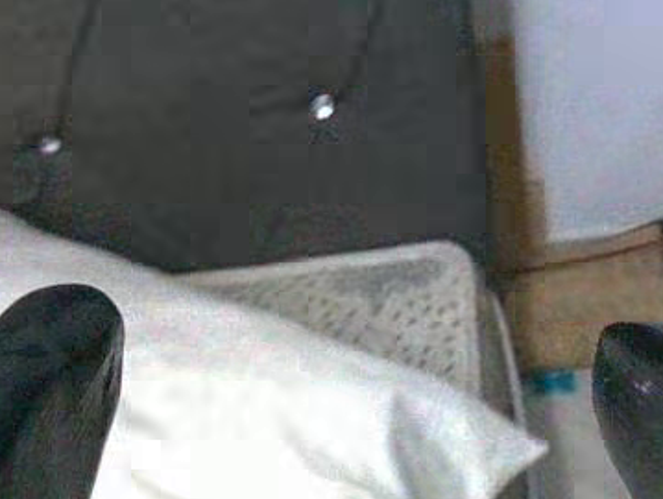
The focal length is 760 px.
Q: What's the distance from my viewpoint to point 100,424?
(A) 6 cm (B) 9 cm
A: B
Q: Which one's further back, point 72,2 or point 292,359?
(A) point 292,359 (B) point 72,2
A: B
Q: What's the range from the camera to point 300,17?
(A) 14 cm (B) 62 cm (C) 130 cm (D) 29 cm
A: B
Q: what depth is point 233,167 at
(A) 70 cm (B) 19 cm (C) 36 cm
A: A
Q: Checking: how far is point 17,169 from my camera right now?
(A) 72 cm (B) 45 cm
A: A
Q: I need the actual distance from point 17,169 to point 292,359, not the on-screen one.
(A) 27 cm (B) 38 cm
A: B
Q: How much distance separates the camera from point 32,36?
(A) 25 cm (B) 40 cm (C) 104 cm (D) 65 cm
A: D
